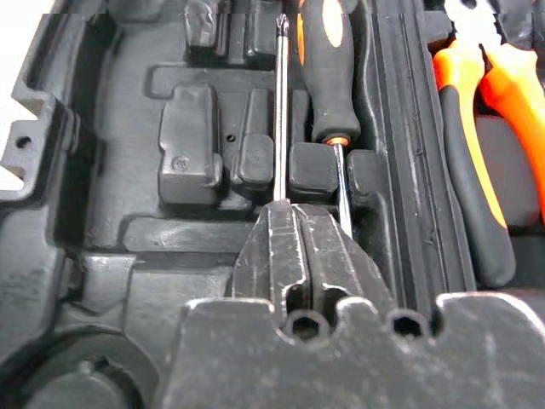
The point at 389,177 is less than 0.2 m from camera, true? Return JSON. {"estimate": true}
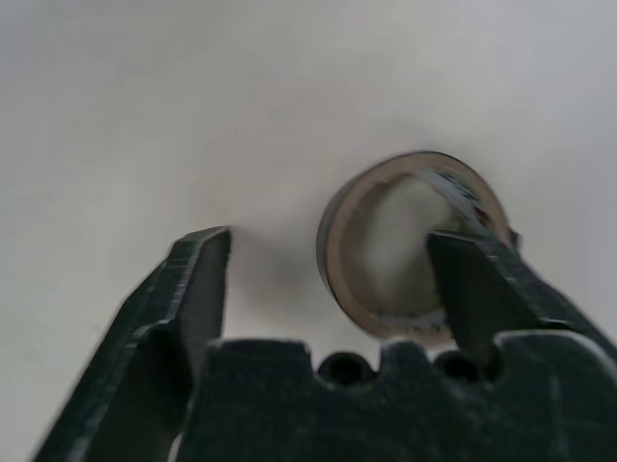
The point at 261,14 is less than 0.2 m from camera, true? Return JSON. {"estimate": true}
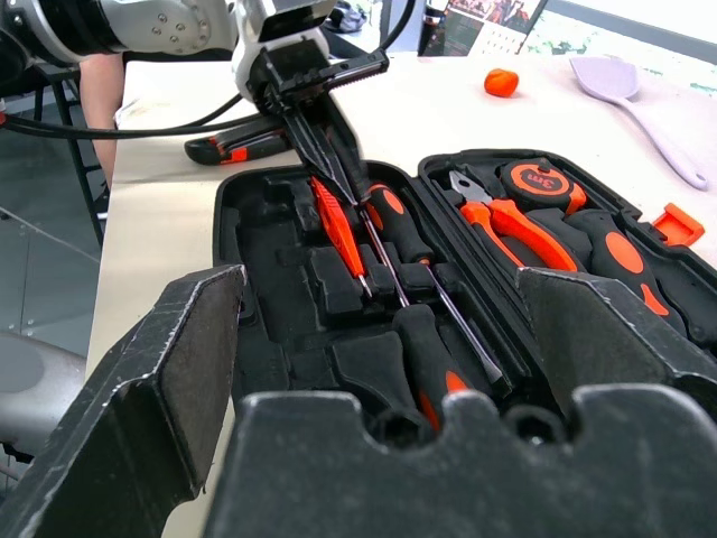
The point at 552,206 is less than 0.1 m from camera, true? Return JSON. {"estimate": false}
